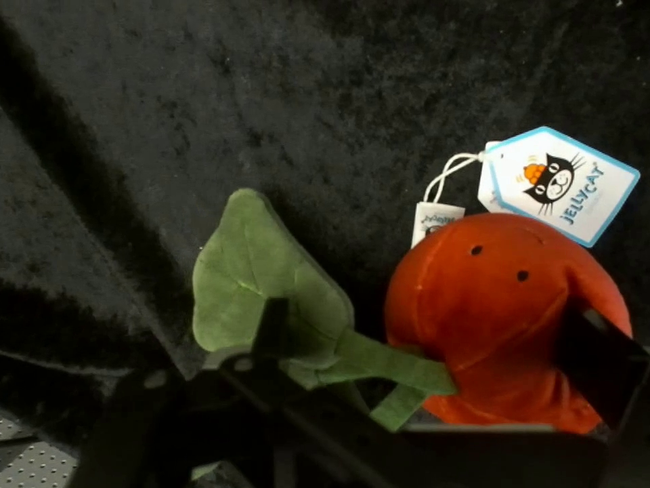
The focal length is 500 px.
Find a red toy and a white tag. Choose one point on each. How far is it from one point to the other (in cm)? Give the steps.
Red toy: at (488, 278), depth ≈ 15.8 cm
White tag: at (563, 185), depth ≈ 18.8 cm
Gap across the image ≈ 5.1 cm
Depth gap = 18.8 − 15.8 = 3.0 cm
Straight-line distance = √(gap across the image² + depth gap²) = √(5.1² + 3.0²) = 5.9 cm
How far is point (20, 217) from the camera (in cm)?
26.2
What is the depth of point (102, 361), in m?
0.254
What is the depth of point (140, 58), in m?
0.220
